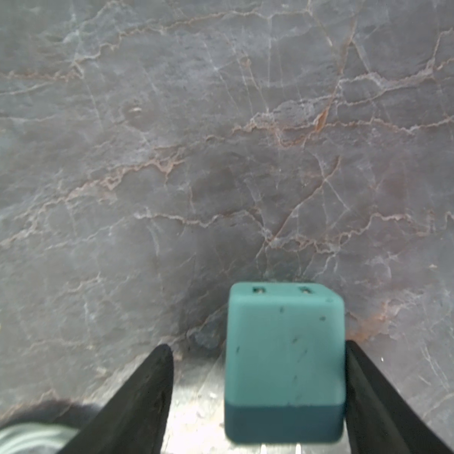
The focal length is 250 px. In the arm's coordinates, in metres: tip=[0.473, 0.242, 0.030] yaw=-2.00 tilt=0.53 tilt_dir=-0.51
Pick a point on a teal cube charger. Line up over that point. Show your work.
Teal cube charger: pixel (284, 354)
Where the gripper would land: (254, 364)
Error right in the image ≈ 0.008 m
Error up in the image ≈ 0.010 m
Image right, in the arm's axes = (cos(yaw), sin(yaw)) = (cos(-2.00), sin(-2.00)) = (-0.416, -0.909)
Image up, in the arm's axes = (-sin(yaw), cos(yaw)) = (0.909, -0.416)
Move = error right * image right + error up * image up = 0.008 * (-0.416, -0.909) + 0.010 * (0.909, -0.416) = (0.006, -0.011) m
Target = tip + move = (0.473, 0.242) + (0.006, -0.011) = (0.479, 0.231) m
Distance to move = sqrt(0.006^2 + (-0.011)^2) = 0.013 m
Lined up before the move (within 0.02 m)? 0.013 < 0.02, so yes
